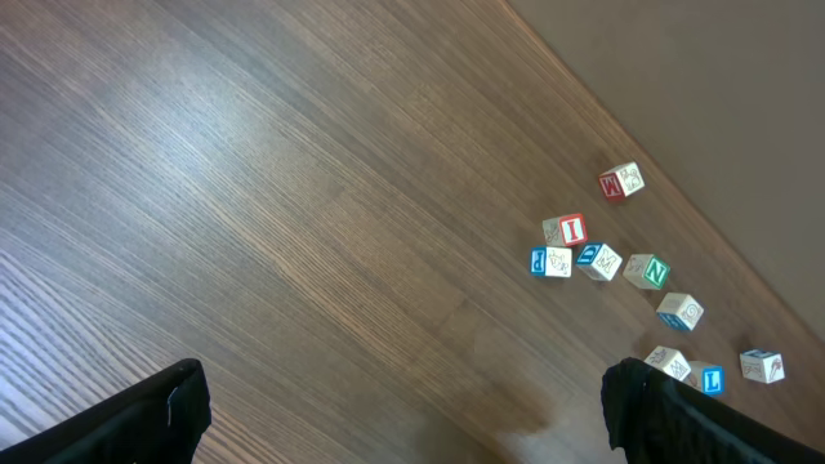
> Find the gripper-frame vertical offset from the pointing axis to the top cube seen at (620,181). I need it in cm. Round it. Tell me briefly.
The gripper should go 8 centimeters down.
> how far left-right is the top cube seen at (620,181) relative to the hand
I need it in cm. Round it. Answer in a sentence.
Laterally, the top cube seen at (620,181) lies away from the gripper tips by 23 centimeters right.
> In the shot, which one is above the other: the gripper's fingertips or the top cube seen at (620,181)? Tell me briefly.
The top cube seen at (620,181) appears above the gripper's fingertips in the shot.
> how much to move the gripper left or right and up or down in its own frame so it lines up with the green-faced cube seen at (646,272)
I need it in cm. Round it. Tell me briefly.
Move the gripper 26 centimeters right and 17 centimeters down.
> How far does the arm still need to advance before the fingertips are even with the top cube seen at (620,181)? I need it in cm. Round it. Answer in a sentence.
The remaining forward travel before the fingers are even with the top cube seen at (620,181) is 37 centimeters.
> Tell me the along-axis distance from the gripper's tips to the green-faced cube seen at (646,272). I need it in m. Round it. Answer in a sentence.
Only counting the approach direction, the green-faced cube seen at (646,272) is forward of the fingertip plane by 0.32 meters.
